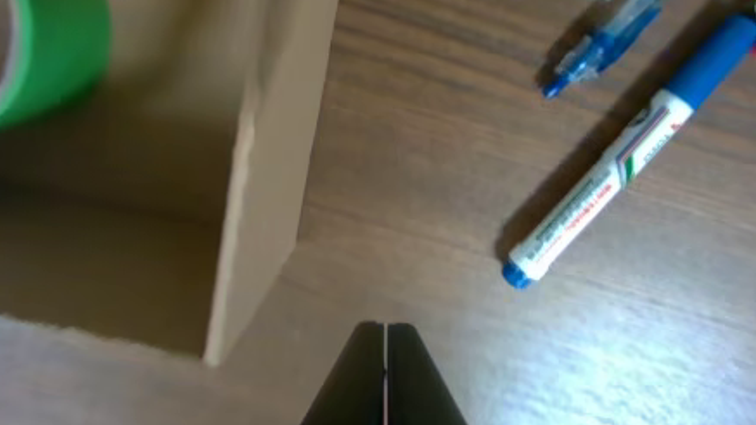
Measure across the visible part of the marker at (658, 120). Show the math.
Real span ≈ 13.9 cm
Edge pixels: (510, 283), (752, 19)
Span in pixels = √((752 - 510)² + (283 - 19)²) = 358 px
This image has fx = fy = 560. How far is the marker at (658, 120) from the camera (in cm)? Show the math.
Distance = focal length × real span / span in pixels = 560 × 13.9 / 358 = 21.7 cm
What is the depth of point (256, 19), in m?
0.14
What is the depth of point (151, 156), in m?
0.25
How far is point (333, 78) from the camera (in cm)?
23.9
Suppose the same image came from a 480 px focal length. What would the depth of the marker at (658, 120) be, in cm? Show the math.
Distance = focal length × real span / span in pixels = 480 × 13.9 / 358 = 18.6 cm
